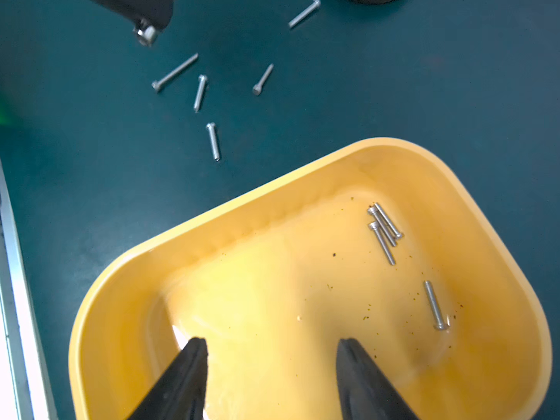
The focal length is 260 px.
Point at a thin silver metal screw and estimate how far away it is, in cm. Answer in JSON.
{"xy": [180, 68], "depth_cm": 27.7}
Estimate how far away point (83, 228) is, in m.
0.226
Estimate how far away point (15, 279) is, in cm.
21.5
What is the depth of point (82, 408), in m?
0.137
